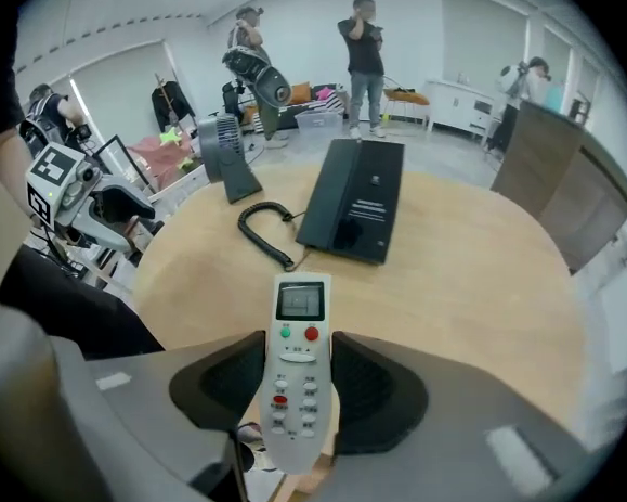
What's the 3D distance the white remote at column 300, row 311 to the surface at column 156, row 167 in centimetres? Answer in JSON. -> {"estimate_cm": 261.0}
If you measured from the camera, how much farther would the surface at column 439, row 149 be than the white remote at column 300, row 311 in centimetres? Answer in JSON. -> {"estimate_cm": 134.7}
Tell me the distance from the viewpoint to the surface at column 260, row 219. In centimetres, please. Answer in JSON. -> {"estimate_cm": 29.3}
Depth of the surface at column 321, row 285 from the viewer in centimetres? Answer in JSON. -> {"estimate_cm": 10.6}
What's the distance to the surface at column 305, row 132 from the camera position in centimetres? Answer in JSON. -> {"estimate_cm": 203.3}
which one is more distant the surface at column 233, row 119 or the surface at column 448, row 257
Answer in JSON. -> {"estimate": "surface at column 233, row 119"}
